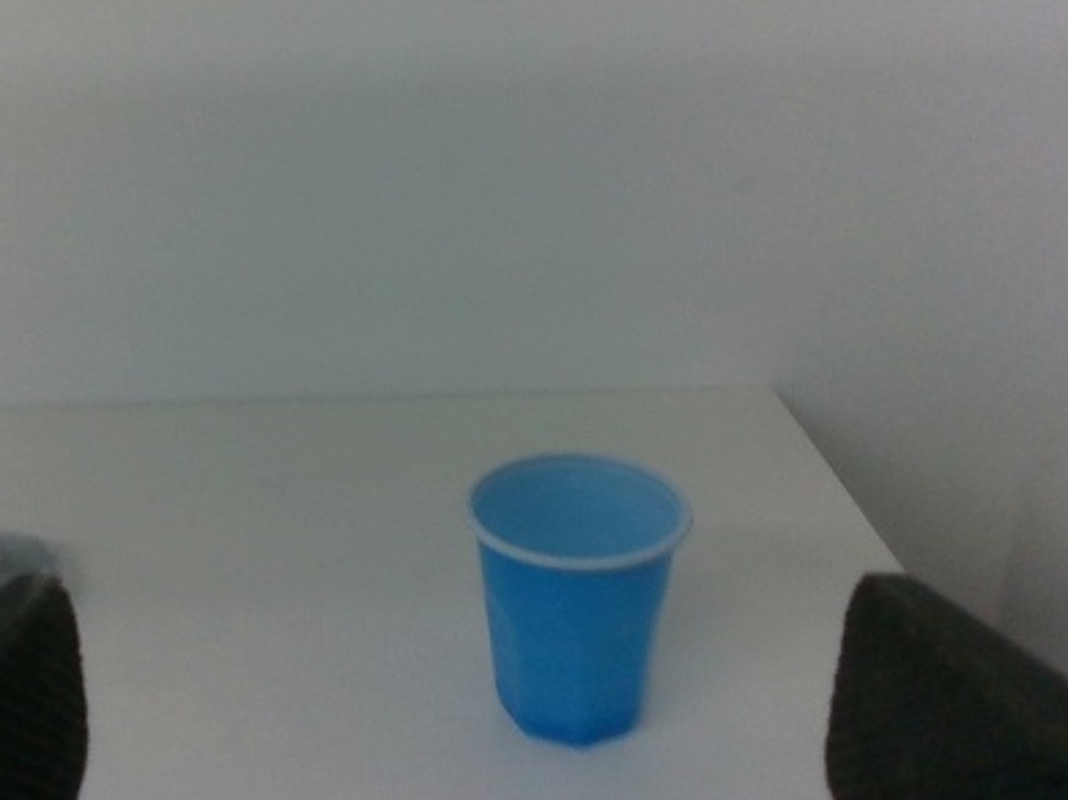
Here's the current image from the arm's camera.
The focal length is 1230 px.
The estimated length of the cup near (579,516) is 0.09 metres.
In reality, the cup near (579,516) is 0.05 metres wide.
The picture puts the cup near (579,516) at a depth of 0.42 metres.
